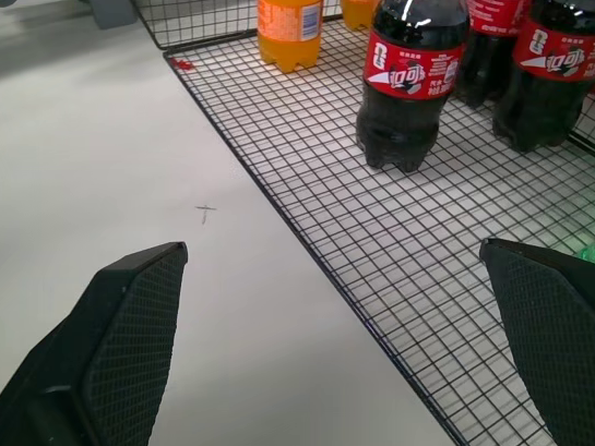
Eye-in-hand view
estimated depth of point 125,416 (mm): 66
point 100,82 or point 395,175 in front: point 395,175
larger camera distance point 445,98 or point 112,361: point 445,98
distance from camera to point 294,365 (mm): 216
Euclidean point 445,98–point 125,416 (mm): 283
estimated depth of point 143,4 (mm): 496
